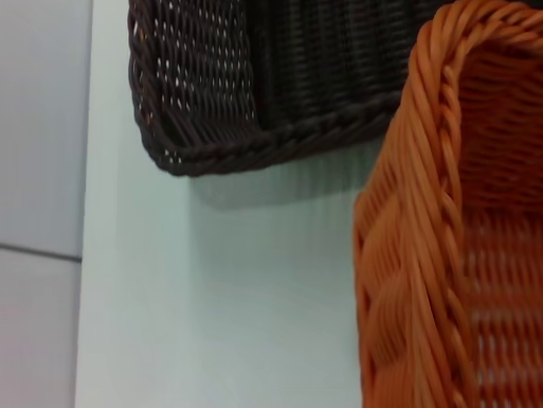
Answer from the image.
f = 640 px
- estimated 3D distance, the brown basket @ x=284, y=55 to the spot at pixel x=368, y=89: 0.07 m
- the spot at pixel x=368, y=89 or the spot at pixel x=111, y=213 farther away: The spot at pixel x=111, y=213
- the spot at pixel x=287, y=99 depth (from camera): 0.42 m
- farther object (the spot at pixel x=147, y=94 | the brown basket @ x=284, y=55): The brown basket @ x=284, y=55
